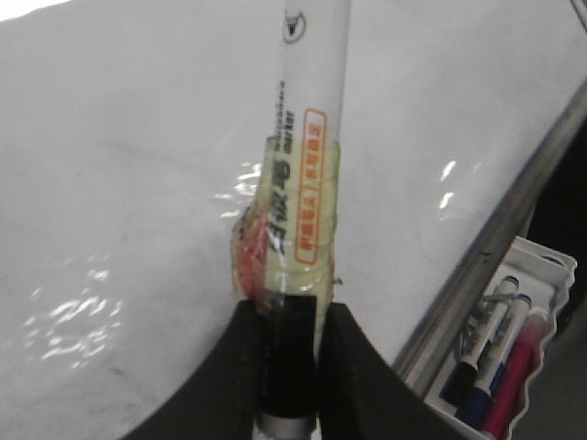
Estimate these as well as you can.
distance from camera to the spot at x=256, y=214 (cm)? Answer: 11.1 centimeters
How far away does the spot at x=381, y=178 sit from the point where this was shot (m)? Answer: 0.236 meters
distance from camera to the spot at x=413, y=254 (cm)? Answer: 23.8 centimeters
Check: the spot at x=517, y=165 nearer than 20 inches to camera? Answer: yes
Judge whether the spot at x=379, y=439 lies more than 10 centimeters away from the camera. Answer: no
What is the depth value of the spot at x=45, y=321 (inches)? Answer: 5.4 inches
